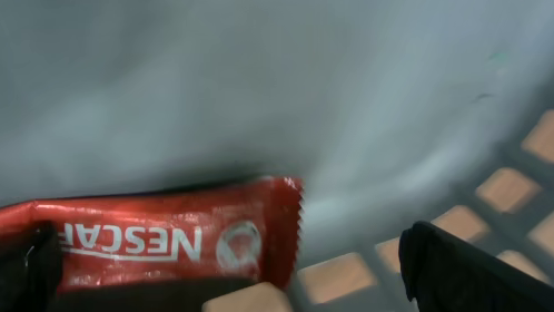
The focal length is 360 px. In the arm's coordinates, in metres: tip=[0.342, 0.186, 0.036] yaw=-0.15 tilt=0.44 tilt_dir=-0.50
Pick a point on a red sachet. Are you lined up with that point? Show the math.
Red sachet: pixel (157, 239)
Spot straight below the gripper: (218, 212)
Offset right in the image ≈ -0.018 m
Offset up in the image ≈ -0.004 m
Image right, in the arm's axes = (cos(yaw), sin(yaw)) = (cos(-0.15), sin(-0.15)) = (0.989, -0.149)
Image up, in the arm's axes = (-sin(yaw), cos(yaw)) = (0.149, 0.989)
Move = offset right × image right + offset up × image up = -0.018 × (0.989, -0.149) + (-0.004) × (0.149, 0.989) = (-0.018, -0.001) m
Goal = tip + move = (0.342, 0.186) + (-0.018, -0.001) = (0.324, 0.185) m
Length of the move = √((-0.018)² + (-0.001)²) = 0.018 m
Lined up (within 0.02 m)? 0.018 < 0.02, so yes
